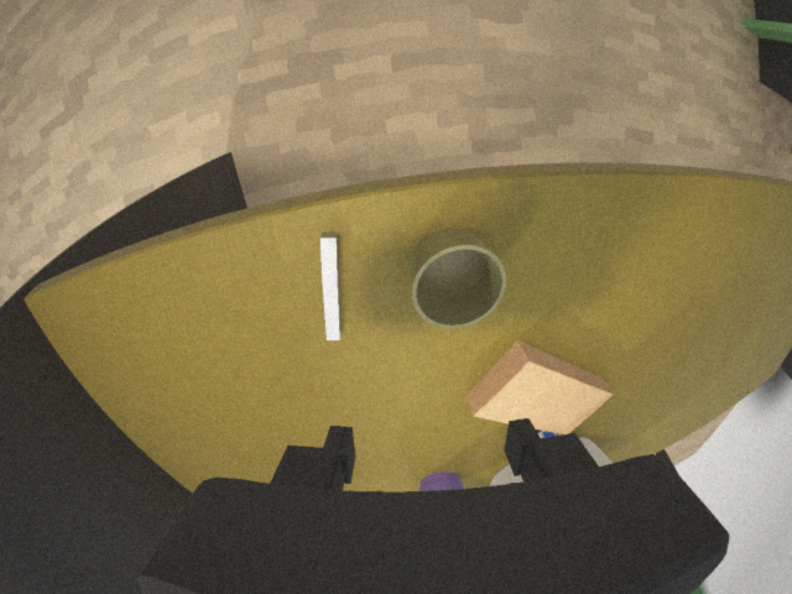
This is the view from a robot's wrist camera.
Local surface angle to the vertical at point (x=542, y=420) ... 90°
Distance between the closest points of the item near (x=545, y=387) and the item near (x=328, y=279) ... 13.9cm
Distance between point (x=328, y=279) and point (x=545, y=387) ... 21.1cm
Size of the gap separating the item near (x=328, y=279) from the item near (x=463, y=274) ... 4.6cm
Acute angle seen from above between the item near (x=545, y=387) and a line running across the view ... 29°
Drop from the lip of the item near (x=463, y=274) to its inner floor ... 2.8cm
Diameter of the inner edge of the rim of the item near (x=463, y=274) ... 5.4cm
